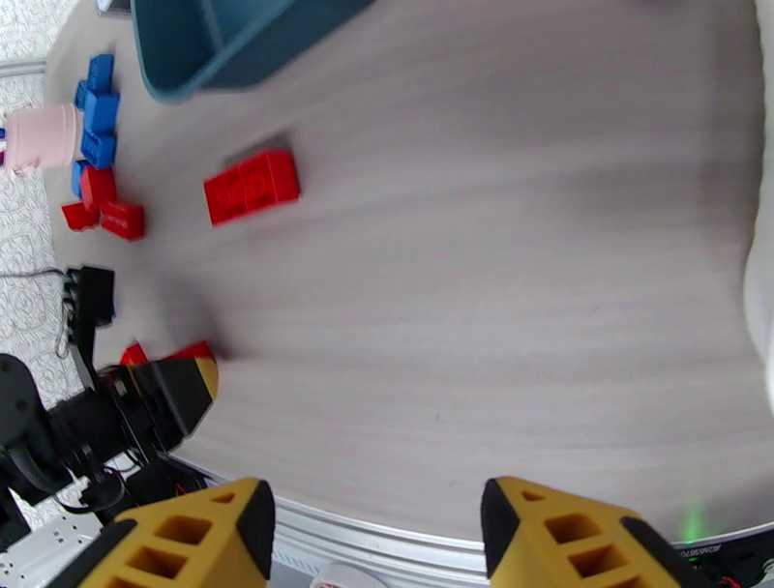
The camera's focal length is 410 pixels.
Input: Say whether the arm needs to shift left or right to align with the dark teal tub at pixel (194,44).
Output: That's left.
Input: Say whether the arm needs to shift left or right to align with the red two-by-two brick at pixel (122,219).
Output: That's left.
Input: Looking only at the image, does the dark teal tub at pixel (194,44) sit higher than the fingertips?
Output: Yes.
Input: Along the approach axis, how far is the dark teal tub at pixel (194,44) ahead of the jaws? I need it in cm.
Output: It's 21.3 cm.
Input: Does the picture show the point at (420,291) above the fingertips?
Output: Yes.
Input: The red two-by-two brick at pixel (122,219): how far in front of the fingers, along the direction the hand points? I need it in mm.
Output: Something like 255 mm.
